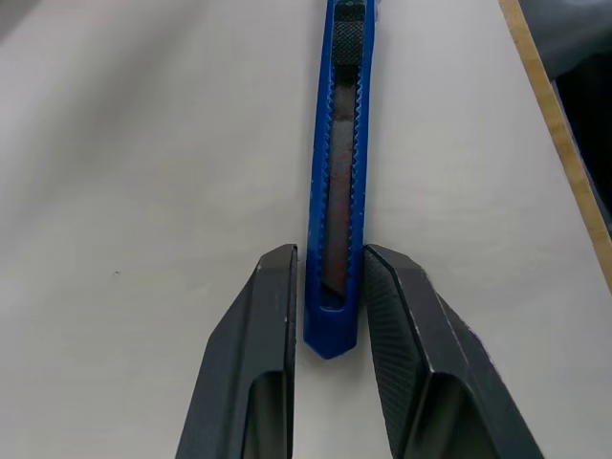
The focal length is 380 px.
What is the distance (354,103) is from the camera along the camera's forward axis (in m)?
0.101

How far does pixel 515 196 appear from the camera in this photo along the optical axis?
10.0 cm

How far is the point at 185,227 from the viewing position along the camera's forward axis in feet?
0.340

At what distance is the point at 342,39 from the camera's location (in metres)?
0.101

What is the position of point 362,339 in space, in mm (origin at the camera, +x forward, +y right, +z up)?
(96, 14, -28)

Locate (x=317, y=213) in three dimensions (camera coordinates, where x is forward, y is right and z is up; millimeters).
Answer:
(97, 3, 4)

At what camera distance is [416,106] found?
0.103m

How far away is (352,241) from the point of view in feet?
0.312

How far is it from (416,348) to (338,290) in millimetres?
36

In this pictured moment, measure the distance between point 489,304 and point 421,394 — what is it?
47mm

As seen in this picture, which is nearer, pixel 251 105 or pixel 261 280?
pixel 261 280

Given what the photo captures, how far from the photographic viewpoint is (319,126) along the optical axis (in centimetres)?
10.0

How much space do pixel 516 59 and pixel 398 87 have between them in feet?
0.113

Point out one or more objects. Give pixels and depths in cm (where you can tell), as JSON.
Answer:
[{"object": "table", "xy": [144, 143]}, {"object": "blue cutter", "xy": [338, 173], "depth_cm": 9.9}]

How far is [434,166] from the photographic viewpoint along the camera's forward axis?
101mm

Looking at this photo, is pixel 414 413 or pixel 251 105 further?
pixel 251 105
